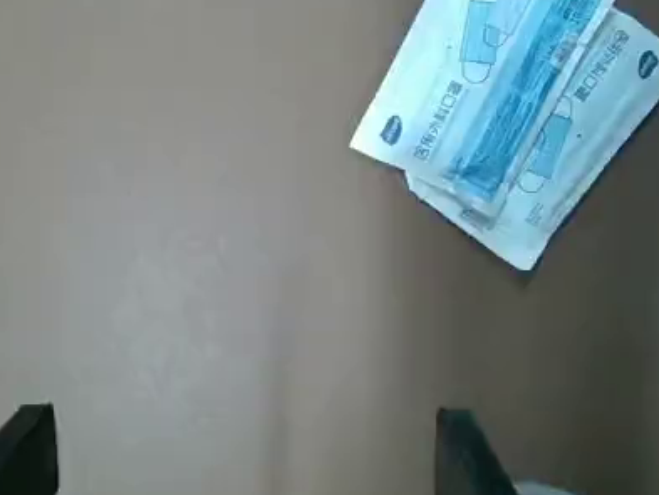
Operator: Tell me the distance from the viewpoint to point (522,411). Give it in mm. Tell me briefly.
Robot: I'd estimate 652 mm.
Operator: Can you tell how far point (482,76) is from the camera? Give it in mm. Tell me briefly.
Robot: 581 mm from the camera.
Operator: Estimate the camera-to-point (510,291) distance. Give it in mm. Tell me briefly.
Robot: It's roughly 634 mm from the lens.
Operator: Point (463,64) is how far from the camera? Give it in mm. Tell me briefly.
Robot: Estimated at 582 mm.
